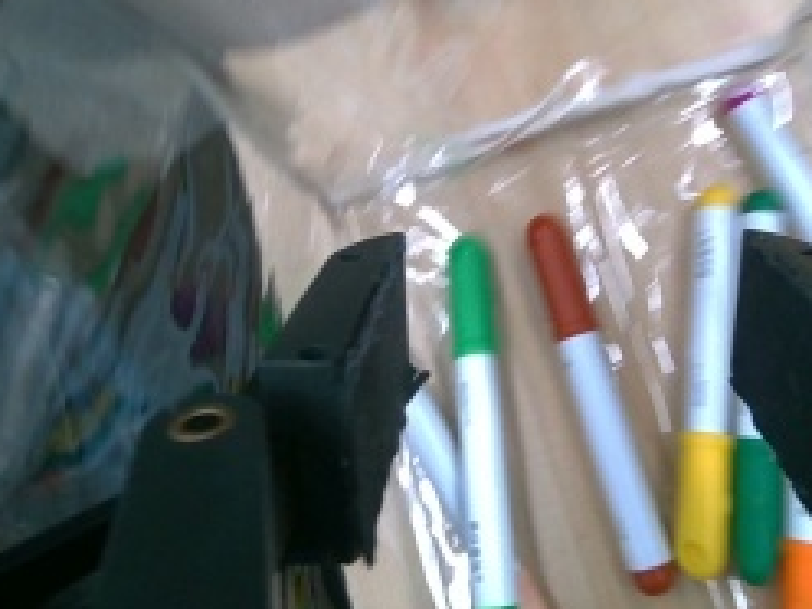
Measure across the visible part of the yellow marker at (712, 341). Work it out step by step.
Actual size ≈ 13.4 cm
Edge pixels: (699, 577), (721, 188)
Apparent size = sqrt((721 - 699)^2 + (577 - 188)^2) = 390 px
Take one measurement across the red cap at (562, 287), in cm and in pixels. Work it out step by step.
Actual size ≈ 4.4 cm
Edge pixels: (541, 219), (576, 331)
Apparent size = sqrt((576 - 541)^2 + (331 - 219)^2) = 117 px
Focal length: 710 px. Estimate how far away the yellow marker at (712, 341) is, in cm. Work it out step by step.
Distance = focal length * actual size / apparent size = 710 * 13.4 / 390 = 24.4 cm
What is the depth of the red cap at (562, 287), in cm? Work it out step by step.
Distance = focal length * actual size / apparent size = 710 * 4.4 / 117 = 26.7 cm
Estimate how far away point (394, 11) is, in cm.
30.5
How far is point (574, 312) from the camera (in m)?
0.254
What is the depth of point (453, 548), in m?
0.251
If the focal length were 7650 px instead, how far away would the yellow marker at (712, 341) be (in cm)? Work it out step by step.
Distance = focal length * actual size / apparent size = 7650 * 13.4 / 390 = 262.8 cm
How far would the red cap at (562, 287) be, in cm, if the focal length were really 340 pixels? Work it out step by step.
Distance = focal length * actual size / apparent size = 340 * 4.4 / 117 = 12.8 cm
